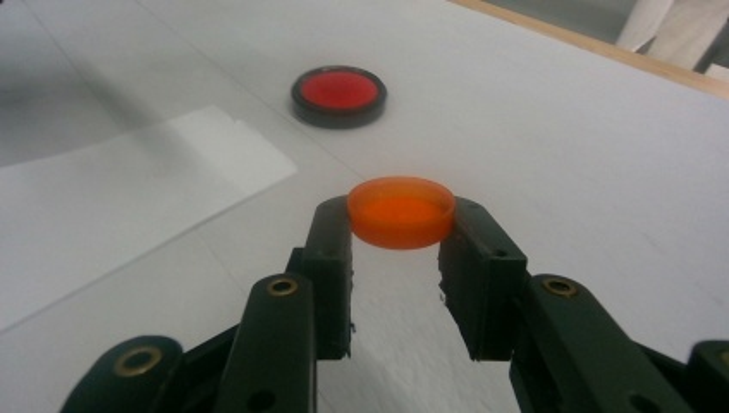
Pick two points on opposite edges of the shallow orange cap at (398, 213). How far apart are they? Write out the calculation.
True size ≈ 2.6 cm
Edge pixels: (349, 213), (453, 213)
Apparent size = 453 - 349 = 104 px
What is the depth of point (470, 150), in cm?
24.4
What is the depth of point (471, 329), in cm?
7.8
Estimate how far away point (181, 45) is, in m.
0.33
